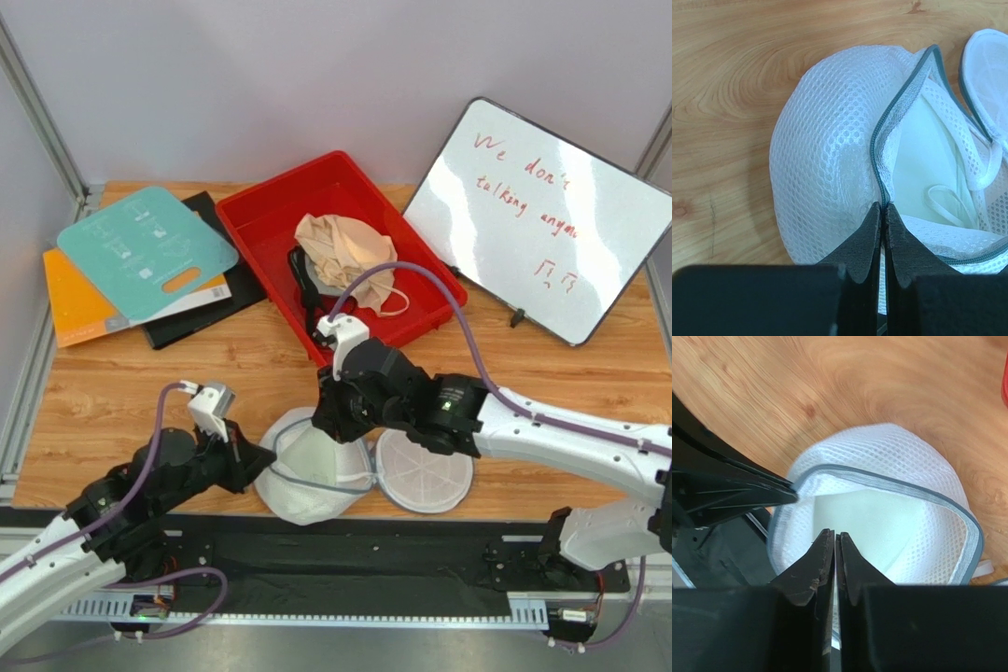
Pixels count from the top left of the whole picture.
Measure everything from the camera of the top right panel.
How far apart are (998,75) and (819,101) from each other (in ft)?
0.770

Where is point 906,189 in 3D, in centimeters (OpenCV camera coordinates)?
(4.7, 1.5, 20.6)

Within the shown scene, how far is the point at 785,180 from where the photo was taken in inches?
6.62

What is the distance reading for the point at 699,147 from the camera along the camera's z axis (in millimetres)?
193

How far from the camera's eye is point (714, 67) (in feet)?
0.674

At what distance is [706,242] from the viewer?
0.185 metres

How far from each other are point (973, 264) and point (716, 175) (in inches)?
6.07

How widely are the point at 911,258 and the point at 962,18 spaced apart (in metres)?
0.317

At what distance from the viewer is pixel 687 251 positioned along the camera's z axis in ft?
0.594

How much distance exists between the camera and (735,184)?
0.197 meters

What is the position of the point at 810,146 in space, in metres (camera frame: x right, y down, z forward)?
(-0.014, -0.011, 0.156)

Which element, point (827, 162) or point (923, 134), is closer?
point (827, 162)

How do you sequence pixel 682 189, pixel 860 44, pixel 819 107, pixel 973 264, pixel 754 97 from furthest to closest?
pixel 860 44 > pixel 754 97 > pixel 682 189 > pixel 819 107 > pixel 973 264

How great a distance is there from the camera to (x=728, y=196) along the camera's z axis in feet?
0.637

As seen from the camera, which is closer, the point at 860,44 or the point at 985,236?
the point at 985,236

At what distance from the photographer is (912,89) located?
0.508 feet

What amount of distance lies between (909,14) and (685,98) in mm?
207
